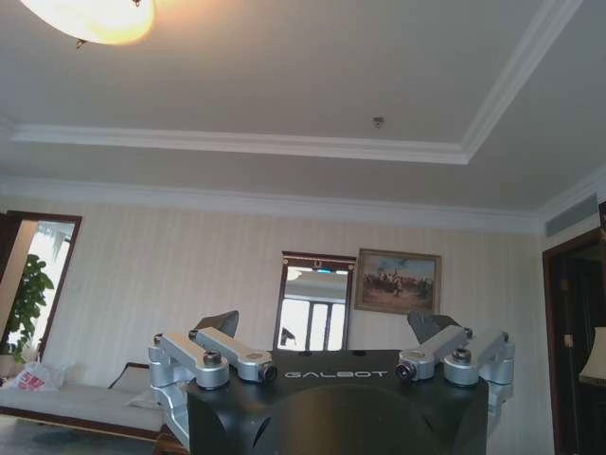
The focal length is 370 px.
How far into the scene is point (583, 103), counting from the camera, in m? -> 2.102 m.
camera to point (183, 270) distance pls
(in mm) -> 3859 mm.
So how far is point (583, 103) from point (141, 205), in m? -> 3.947 m.
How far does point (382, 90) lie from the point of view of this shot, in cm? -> 235.2 cm.
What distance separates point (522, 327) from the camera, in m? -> 3.421 m.
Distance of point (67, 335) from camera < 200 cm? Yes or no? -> No.
